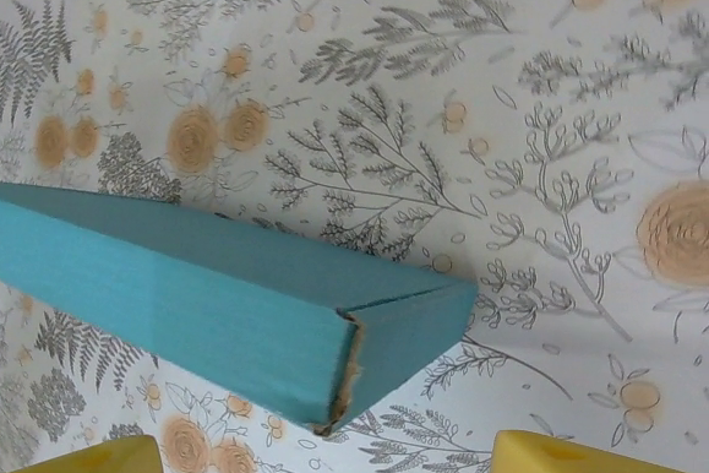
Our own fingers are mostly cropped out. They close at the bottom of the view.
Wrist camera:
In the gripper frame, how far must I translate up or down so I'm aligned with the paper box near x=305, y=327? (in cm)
Approximately 1.4 cm up.

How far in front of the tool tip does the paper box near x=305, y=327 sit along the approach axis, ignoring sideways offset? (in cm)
2.5 cm in the pointing direction.

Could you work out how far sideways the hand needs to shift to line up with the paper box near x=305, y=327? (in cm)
For the paper box near x=305, y=327: 0.4 cm left.

